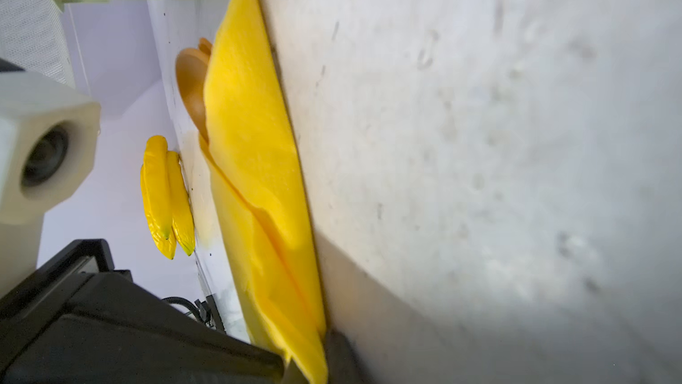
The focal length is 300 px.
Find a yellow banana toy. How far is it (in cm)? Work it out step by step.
Position in the image: (180, 209)
Edge pixels: (176, 152), (185, 252)
Size in pixels = √((185 − 176)² + (252 − 152)²) = 100 px
True size ≈ 16.7 cm
Depth = focal length × true size / size in pixels = 300 × 16.7 / 100 = 50.1 cm
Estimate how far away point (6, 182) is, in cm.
7.0
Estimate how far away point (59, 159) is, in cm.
9.0
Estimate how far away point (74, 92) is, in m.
0.089
